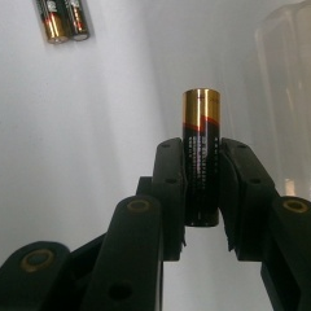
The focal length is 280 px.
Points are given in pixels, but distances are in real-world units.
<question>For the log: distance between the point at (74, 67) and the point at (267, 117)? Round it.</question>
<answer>~15 cm</answer>
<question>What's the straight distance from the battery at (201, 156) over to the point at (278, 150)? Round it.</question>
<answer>~15 cm</answer>
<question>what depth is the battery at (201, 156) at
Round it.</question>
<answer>~9 cm</answer>
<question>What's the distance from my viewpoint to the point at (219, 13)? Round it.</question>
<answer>~21 cm</answer>
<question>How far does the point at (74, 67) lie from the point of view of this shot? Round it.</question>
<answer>~21 cm</answer>
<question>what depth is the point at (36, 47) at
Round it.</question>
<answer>~21 cm</answer>
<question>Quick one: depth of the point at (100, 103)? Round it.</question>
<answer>~21 cm</answer>
